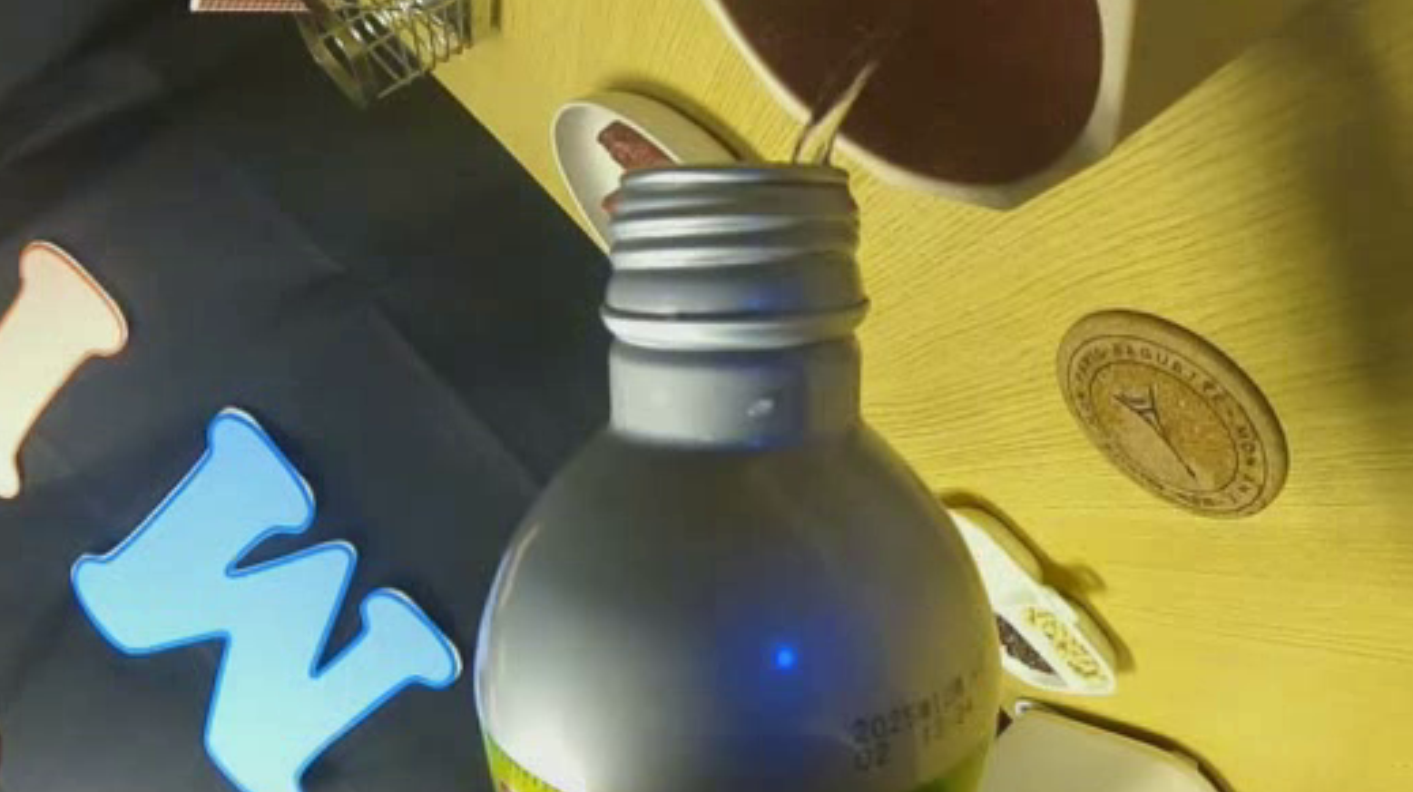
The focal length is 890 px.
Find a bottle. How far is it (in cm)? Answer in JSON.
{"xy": [733, 649], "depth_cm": 8.6}
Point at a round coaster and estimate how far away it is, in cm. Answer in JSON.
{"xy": [1169, 409], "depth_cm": 30.8}
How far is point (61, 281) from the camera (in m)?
0.66
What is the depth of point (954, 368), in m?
0.41
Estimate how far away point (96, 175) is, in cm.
65.0
